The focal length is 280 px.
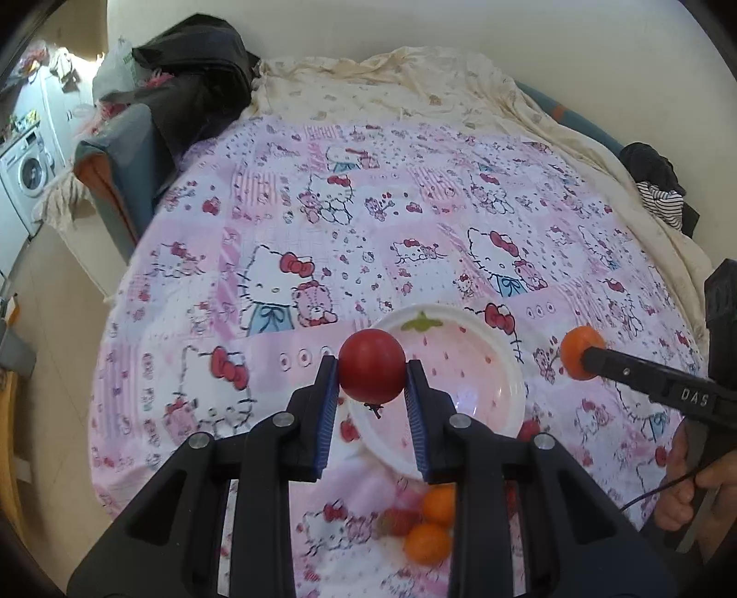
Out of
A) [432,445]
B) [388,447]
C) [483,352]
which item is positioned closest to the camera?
[432,445]

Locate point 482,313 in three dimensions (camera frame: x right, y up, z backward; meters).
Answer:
(0.143, -0.022, -0.341)

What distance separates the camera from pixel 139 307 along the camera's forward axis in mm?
241

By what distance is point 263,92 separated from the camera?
0.75 meters

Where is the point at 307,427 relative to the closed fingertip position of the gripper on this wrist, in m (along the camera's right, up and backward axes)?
(-0.018, -0.003, 0.056)

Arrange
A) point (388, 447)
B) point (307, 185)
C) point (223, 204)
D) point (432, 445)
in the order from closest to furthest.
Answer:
point (432, 445) → point (388, 447) → point (223, 204) → point (307, 185)

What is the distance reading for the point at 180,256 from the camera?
295 millimetres

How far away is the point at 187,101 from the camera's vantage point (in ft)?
1.55

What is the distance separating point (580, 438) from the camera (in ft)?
0.80

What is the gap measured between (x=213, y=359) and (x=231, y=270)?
11.5 centimetres

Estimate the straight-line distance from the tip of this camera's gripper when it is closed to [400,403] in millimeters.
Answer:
171

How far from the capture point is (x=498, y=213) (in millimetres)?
477

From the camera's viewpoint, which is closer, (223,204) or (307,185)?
(223,204)

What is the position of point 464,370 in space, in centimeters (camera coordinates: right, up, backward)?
(10.9, -8.8, -31.1)

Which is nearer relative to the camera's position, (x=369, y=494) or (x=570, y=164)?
(x=369, y=494)

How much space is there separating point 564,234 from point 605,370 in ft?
1.45

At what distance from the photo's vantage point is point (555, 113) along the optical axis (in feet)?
2.75

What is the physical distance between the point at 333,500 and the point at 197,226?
36.1cm

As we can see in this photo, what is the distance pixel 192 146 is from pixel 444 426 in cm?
75.5

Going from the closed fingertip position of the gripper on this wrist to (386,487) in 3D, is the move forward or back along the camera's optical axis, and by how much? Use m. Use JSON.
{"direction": "forward", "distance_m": 0.086}

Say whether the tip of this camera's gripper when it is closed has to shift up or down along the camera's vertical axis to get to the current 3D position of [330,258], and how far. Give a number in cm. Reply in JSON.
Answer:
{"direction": "up", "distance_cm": 8.2}

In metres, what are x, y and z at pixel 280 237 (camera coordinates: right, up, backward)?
(-0.123, 0.079, -0.369)

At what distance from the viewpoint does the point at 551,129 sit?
787mm

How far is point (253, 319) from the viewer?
0.932ft

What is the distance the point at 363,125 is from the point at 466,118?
0.46m

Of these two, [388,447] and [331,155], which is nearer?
[388,447]

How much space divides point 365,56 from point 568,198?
1155mm
